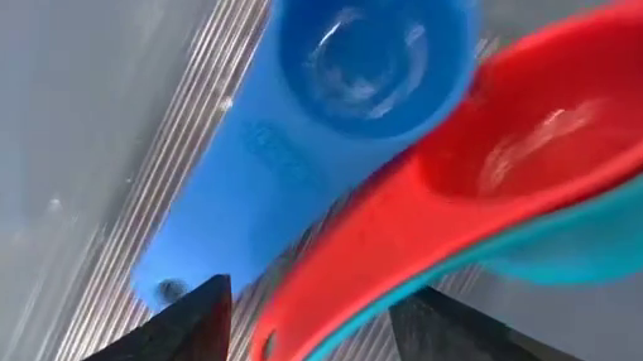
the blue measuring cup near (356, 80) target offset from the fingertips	right 0.8 cm, then up 5.4 cm, then back 0.0 cm
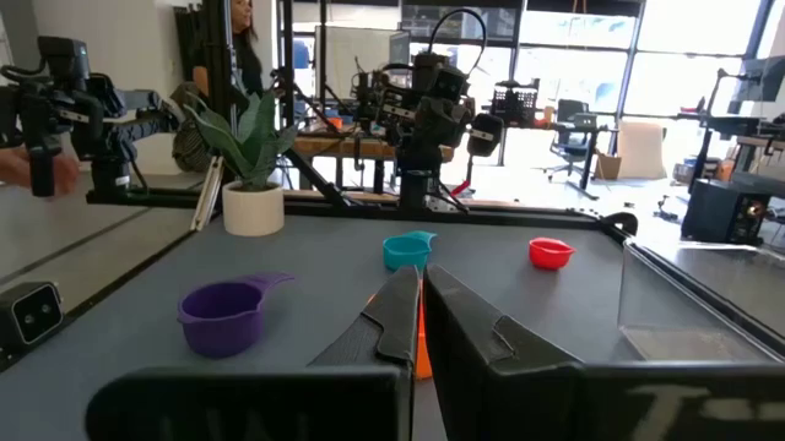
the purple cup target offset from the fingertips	left 15.7 cm, then down 16.8 cm, then forward 19.6 cm
